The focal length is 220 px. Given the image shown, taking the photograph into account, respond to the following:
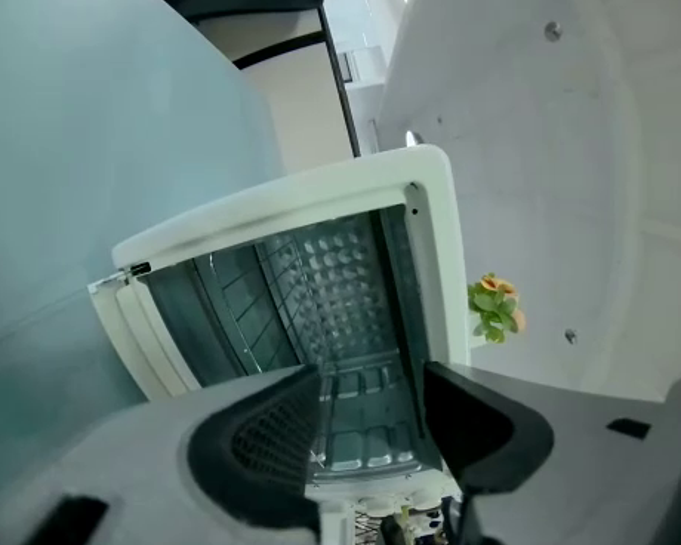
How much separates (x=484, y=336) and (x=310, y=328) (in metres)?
0.30

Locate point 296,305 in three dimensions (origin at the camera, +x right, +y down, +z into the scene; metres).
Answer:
(-0.081, 0.062, 0.413)

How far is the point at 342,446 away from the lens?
285 millimetres

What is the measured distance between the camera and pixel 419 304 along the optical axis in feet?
0.46

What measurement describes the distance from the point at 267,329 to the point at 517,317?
38.0cm

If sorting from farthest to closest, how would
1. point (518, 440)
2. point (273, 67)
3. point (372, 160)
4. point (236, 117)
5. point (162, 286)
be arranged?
1. point (273, 67)
2. point (236, 117)
3. point (162, 286)
4. point (372, 160)
5. point (518, 440)

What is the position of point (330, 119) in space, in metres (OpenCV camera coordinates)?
(-0.040, -0.476, 0.606)

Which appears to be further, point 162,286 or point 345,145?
point 345,145

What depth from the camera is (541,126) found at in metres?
1.73

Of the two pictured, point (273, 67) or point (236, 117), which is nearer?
point (236, 117)

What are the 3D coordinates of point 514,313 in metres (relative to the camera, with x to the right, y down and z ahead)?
(0.237, 0.061, 0.252)

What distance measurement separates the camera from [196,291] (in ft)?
0.76

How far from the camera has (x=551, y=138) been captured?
1675mm

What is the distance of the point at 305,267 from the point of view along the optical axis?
39.1 cm

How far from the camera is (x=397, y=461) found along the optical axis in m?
0.24

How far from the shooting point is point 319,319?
0.42 meters

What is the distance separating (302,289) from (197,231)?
0.29m

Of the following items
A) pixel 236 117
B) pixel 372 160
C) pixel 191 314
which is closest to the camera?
pixel 372 160

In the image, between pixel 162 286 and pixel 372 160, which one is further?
pixel 162 286

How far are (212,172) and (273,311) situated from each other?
0.25 metres

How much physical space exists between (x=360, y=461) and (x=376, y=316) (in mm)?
238

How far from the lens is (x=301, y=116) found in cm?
60.8
